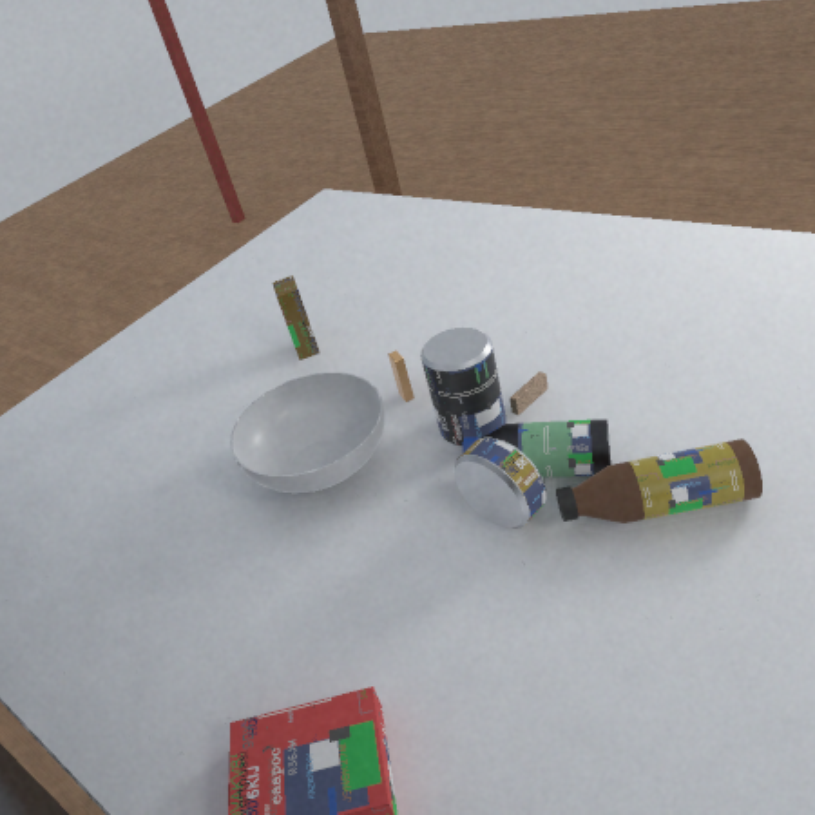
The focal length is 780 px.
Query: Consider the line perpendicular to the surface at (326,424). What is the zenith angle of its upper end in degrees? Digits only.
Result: 33
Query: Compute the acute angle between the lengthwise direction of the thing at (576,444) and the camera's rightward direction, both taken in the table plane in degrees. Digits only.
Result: 10
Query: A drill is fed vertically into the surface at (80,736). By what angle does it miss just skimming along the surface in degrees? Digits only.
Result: 90
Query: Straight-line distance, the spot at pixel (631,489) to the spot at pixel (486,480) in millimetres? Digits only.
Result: 124
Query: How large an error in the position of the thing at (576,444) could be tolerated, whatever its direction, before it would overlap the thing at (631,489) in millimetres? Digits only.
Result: 8
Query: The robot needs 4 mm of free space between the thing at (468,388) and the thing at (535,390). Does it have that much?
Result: yes
